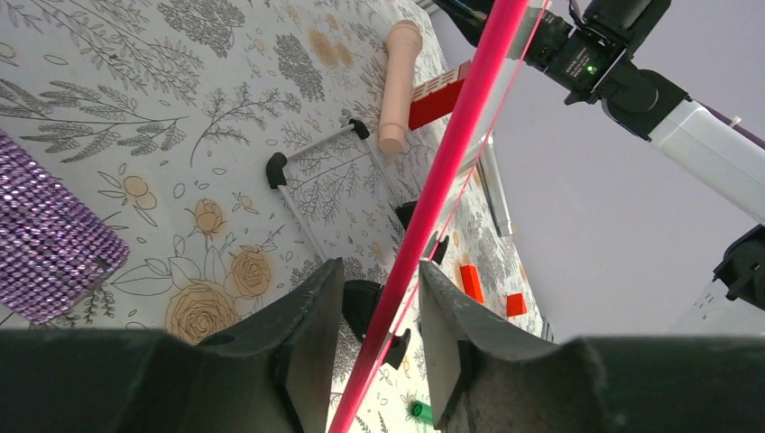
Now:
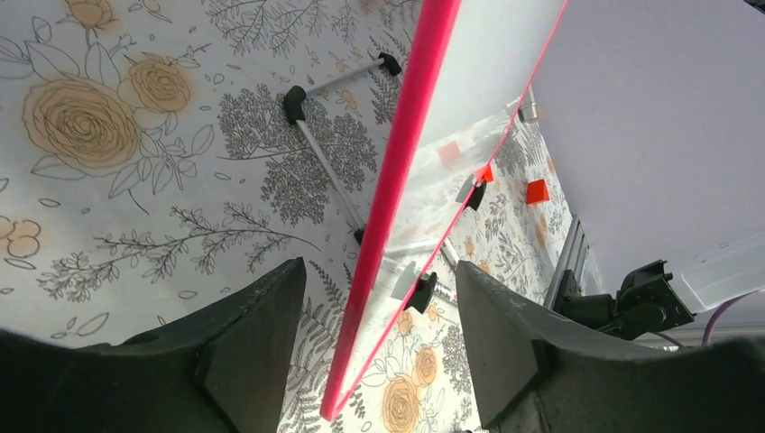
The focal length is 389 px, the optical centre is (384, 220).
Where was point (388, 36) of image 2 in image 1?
[401, 183]
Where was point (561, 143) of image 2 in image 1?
[531, 252]
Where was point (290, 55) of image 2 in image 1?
[336, 220]
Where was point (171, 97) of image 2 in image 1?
[258, 282]
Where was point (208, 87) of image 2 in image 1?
[282, 266]
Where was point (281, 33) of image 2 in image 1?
[330, 202]
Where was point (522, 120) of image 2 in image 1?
[499, 235]
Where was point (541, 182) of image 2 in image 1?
[519, 296]
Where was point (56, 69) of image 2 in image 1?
[186, 277]
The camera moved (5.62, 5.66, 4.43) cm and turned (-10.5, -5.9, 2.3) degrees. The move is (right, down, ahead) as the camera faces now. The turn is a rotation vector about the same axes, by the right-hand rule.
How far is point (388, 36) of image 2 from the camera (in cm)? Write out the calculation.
Match in image 1: (401, 183)
Lens distortion: small
Without the rotation = (401, 183) rotated by (10.5, 5.9, -2.3) degrees = (440, 107)
Parallax in y = 107 - 36 = 71 px
Pixels from centre = 107 - 220 = -113 px
Depth = (focal length × move down - pixels from centre × move ahead) / parallax = (389 × 5.66 - (-113) × 4.43) / 71 = (2201.74 - (-500.59)) / 71 = 2702.33 / 71 = 38.1 cm
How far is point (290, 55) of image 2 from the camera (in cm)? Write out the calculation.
Match in image 1: (336, 220)
Lens distortion: small
Without the rotation = (336, 220) rotated by (10.5, 5.9, -2.3) degrees = (375, 149)
Parallax in y = 149 - 55 = 94 px
Pixels from centre = 149 - 220 = -71 px
Depth = (focal length × move down - pixels from centre × move ahead) / parallax = (389 × 5.66 - (-71) × 4.43) / 94 = (2201.74 - (-314.53)) / 94 = 2516.27 / 94 = 26.8 cm
